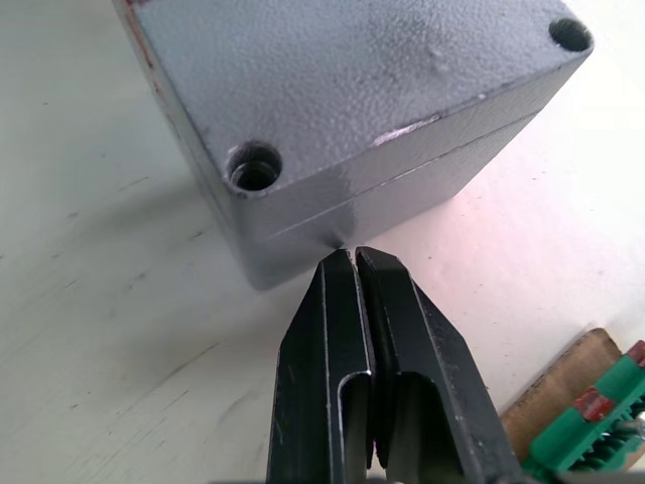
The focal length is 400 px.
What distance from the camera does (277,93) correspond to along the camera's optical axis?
0.061 meters

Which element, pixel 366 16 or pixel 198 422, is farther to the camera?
pixel 198 422

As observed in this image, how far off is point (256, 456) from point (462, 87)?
0.305 ft

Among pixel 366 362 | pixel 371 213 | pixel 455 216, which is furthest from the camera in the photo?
pixel 455 216

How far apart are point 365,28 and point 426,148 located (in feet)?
0.076

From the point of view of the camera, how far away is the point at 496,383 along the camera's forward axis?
0.354 feet

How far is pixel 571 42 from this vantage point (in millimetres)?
68

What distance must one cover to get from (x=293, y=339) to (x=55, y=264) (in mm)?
76

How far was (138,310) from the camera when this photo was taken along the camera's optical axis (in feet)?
0.338

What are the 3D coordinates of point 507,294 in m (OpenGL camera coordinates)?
(0.056, -0.017, -0.116)

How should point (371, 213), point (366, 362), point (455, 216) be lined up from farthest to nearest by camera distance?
point (455, 216), point (371, 213), point (366, 362)

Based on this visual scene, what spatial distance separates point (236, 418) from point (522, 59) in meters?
0.098

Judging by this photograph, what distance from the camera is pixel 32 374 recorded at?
3.79 inches

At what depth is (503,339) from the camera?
112 mm

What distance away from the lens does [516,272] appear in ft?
0.388

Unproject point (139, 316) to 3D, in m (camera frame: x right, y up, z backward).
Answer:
(-0.047, -0.021, -0.103)

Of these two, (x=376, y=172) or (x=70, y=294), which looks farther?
(x=70, y=294)

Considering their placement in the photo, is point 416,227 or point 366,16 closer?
point 366,16

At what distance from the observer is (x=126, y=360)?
0.099 m

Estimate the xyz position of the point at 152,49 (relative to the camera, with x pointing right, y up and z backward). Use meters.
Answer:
(-0.026, 0.030, -0.062)

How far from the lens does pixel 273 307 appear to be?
0.108 m

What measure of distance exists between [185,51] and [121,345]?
75 mm

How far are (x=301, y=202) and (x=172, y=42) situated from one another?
32 millimetres
